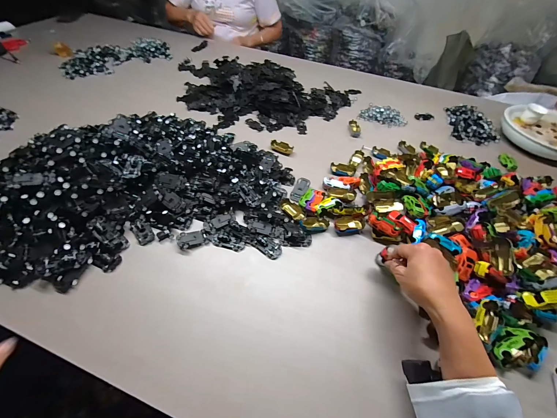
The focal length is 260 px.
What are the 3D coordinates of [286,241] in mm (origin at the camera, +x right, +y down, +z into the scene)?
(16, 65, 504)

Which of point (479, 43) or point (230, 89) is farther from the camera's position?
point (479, 43)

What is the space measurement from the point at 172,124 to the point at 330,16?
77.35 inches

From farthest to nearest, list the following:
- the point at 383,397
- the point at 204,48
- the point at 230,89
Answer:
the point at 204,48, the point at 230,89, the point at 383,397

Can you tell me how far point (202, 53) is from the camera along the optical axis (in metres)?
1.079

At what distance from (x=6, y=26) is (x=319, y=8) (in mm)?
1887

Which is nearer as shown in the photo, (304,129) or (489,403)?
(489,403)

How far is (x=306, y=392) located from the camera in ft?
1.168

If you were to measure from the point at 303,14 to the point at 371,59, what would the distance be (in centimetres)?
63.8

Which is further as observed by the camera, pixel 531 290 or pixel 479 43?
pixel 479 43

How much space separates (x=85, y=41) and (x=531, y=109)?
1612 mm

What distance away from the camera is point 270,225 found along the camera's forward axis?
20.38 inches

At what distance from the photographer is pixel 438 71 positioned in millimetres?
1705

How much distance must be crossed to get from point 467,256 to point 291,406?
1.273 feet

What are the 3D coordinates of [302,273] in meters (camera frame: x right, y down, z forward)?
(0.042, 0.115, 0.455)

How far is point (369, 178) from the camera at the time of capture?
60.5cm

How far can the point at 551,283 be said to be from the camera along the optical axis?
0.410 metres

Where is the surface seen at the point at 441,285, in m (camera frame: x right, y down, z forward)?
(0.212, 0.100, 0.333)

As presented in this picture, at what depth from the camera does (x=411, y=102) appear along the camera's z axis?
91.3 cm

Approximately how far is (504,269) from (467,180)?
0.252 metres

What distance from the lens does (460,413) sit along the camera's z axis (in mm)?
278

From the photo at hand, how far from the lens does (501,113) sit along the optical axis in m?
0.818

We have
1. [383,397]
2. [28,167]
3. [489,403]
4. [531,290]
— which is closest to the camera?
[489,403]
